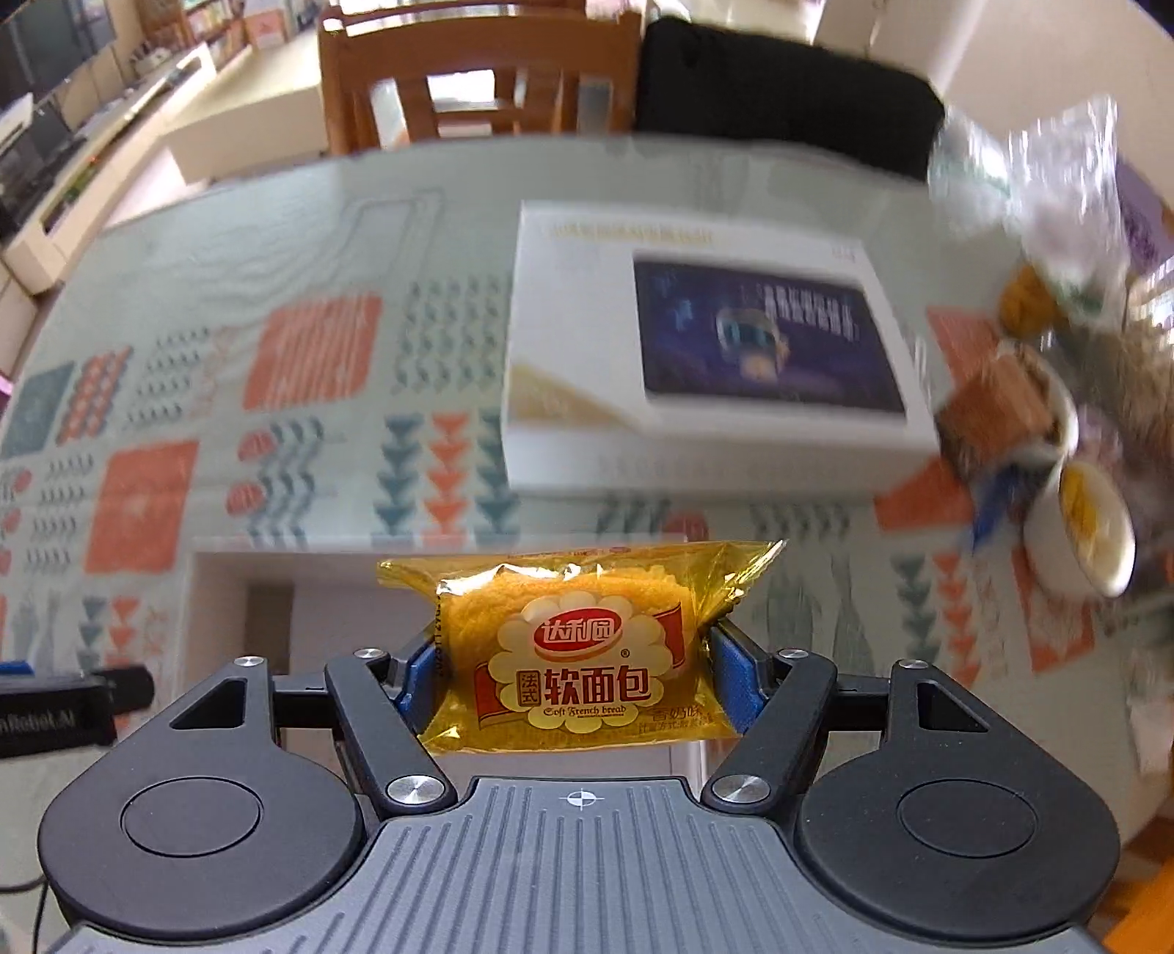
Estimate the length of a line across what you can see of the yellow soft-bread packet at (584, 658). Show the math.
Real size ≈ 4.4 cm
Edges: (579, 550), (589, 747)
Apparent size = √((589 − 579)² + (747 − 550)²) = 197 px
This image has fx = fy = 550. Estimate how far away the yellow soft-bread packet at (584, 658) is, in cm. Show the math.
Distance = focal length × real size / apparent size = 550 × 4.4 / 197 = 12.3 cm
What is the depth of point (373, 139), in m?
0.786
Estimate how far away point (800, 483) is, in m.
0.307
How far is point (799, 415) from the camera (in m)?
0.269
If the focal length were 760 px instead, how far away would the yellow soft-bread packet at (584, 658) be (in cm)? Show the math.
Distance = focal length × real size / apparent size = 760 × 4.4 / 197 = 17.0 cm
